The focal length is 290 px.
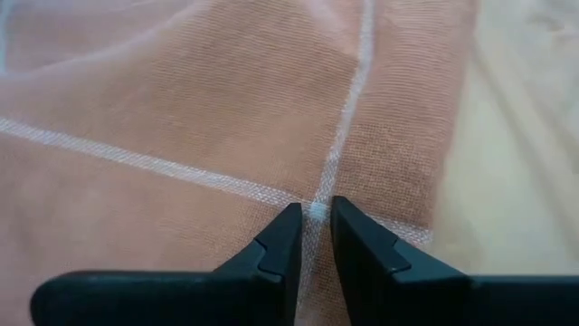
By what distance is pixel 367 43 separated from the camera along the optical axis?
4.80 inches

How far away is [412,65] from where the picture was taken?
11.2cm

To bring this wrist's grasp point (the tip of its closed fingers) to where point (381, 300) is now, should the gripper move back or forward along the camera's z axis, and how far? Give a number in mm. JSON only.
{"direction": "back", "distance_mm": 45}

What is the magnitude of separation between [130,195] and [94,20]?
10.2cm

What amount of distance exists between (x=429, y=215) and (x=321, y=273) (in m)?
0.041

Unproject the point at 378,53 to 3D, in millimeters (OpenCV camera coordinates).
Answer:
(35, -45, 119)

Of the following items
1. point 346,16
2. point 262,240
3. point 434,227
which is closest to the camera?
point 262,240

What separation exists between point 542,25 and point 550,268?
0.085 meters

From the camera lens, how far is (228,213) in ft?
0.367

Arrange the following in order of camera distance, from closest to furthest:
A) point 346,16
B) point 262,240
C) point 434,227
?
point 262,240 < point 434,227 < point 346,16

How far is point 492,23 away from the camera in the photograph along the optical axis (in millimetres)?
110

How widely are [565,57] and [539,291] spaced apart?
0.107 meters

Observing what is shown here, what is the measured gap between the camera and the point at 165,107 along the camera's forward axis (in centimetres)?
13.1

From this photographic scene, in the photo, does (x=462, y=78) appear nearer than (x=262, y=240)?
No

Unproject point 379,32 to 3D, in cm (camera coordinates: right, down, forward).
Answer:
(3.7, -5.6, 12.1)

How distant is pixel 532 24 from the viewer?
10.6cm

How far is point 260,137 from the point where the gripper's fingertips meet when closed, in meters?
0.040

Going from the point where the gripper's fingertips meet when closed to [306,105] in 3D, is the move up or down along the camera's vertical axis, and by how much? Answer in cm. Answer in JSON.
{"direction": "up", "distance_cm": 4.3}

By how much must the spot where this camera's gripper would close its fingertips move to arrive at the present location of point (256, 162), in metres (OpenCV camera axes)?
(-0.024, -0.020, 0.006)

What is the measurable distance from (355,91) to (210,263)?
0.087m

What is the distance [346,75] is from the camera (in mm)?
119

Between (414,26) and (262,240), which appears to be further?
(414,26)

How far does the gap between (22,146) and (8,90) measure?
1.33 inches

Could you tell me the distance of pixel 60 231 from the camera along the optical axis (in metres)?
0.122

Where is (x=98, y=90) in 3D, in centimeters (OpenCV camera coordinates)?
(-9.2, -3.6, 13.8)

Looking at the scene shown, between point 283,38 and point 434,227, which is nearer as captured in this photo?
point 434,227

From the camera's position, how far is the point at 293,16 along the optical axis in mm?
128
